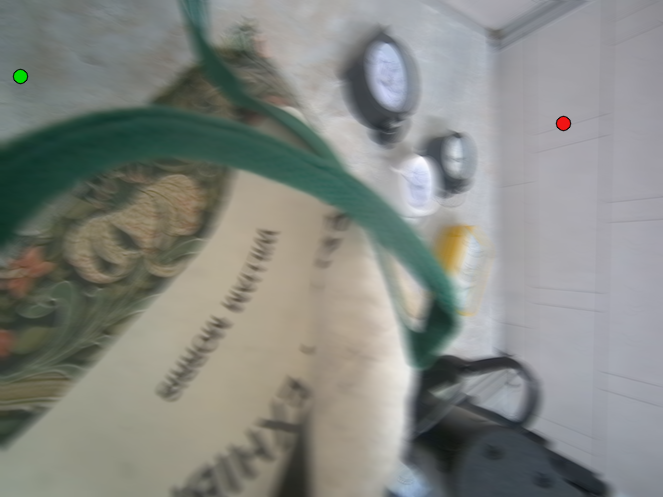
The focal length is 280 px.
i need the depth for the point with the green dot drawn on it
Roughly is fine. 21 centimetres.
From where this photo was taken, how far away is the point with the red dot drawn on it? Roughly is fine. 59 centimetres.
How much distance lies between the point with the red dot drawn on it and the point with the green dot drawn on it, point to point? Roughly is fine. 82 centimetres.
